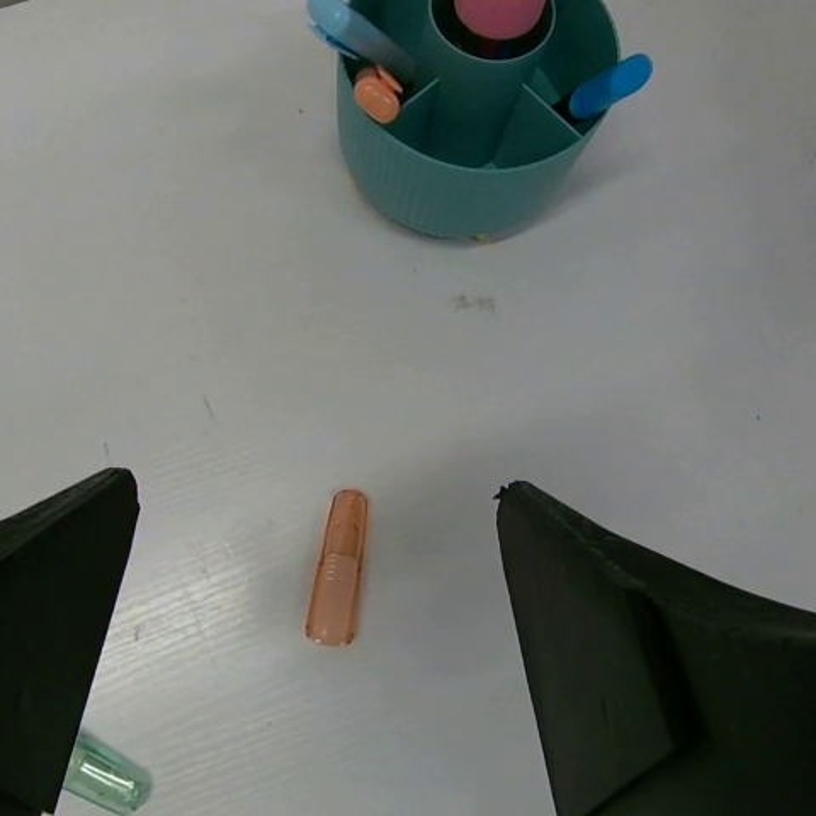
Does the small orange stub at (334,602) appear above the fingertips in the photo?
no

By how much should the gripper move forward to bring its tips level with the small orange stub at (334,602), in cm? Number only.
7.0

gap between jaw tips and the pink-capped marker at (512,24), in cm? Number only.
26.6

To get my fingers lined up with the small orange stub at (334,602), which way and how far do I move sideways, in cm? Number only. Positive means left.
-0.2

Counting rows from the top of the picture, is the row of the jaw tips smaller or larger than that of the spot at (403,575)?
smaller

